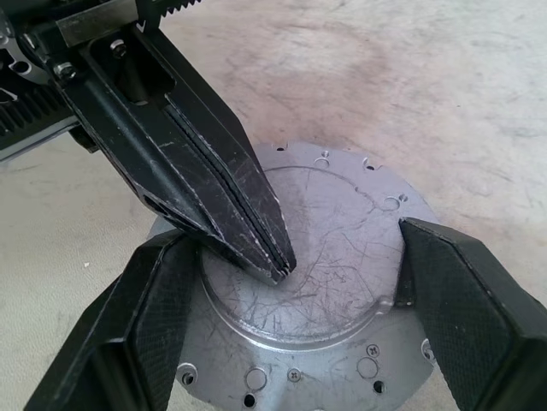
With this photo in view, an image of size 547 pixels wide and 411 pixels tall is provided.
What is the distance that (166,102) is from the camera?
88 mm

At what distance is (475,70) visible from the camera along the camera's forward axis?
0.18 meters

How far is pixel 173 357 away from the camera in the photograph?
0.248 ft

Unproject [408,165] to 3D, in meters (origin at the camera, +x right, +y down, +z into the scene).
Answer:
(0.063, -0.018, 0.151)

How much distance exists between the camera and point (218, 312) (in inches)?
3.51

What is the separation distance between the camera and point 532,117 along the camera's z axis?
6.32 inches

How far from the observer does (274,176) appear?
0.354 ft

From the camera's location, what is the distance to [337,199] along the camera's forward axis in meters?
0.10

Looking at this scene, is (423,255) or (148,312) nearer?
(148,312)

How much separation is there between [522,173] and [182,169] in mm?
147

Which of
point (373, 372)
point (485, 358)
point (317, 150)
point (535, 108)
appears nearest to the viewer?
point (485, 358)

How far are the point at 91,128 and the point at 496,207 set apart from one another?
0.15m

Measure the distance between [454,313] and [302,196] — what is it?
2.02 inches

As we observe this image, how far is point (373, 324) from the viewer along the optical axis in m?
0.09

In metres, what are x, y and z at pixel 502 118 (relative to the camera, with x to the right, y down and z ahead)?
(0.114, -0.043, 0.162)

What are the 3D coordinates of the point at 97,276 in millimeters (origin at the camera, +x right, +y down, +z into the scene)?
(-67, 27, 130)

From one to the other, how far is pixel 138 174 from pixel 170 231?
0.059ft

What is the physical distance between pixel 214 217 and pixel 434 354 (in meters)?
0.06

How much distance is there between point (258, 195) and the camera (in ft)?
0.29

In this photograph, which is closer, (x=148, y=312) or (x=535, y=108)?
(x=148, y=312)

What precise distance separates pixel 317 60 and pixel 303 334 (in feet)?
0.53

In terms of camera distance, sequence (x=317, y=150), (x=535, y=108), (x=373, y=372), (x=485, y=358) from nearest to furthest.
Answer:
(x=485, y=358)
(x=373, y=372)
(x=317, y=150)
(x=535, y=108)

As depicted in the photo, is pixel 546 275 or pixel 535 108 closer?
pixel 546 275
